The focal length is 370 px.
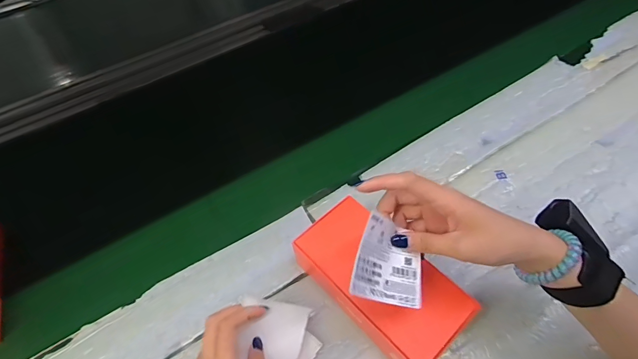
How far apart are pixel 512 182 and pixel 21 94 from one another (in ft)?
4.61

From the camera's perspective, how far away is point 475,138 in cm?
55.8

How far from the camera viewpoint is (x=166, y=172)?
2.851ft

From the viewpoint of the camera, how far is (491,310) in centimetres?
41.1

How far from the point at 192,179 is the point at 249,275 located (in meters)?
0.51

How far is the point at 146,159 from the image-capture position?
84.6cm

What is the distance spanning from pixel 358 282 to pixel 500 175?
32.6 cm

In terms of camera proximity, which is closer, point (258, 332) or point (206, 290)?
point (258, 332)

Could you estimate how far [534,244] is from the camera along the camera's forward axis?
29.6cm

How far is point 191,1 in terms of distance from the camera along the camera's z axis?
52.04 inches

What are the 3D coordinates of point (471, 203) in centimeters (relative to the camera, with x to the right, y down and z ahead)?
(12.6, 2.0, 30.1)

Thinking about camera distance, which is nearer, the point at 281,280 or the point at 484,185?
the point at 281,280

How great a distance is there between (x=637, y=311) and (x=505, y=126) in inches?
12.56

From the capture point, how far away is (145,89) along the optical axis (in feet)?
2.63

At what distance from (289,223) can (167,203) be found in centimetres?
51.1

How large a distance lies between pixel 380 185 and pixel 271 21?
653 mm

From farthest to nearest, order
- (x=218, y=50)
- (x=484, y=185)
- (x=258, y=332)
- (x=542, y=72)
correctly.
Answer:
1. (x=218, y=50)
2. (x=542, y=72)
3. (x=484, y=185)
4. (x=258, y=332)

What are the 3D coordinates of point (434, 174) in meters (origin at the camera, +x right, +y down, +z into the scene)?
(0.165, -0.007, 0.524)

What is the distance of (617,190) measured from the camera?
49.2cm

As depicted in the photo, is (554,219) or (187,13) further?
(187,13)

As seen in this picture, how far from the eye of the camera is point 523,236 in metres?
0.30

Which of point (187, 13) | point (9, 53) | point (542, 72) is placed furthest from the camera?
point (187, 13)

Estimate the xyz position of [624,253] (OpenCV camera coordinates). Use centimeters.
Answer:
(37.1, 9.0, 44.5)
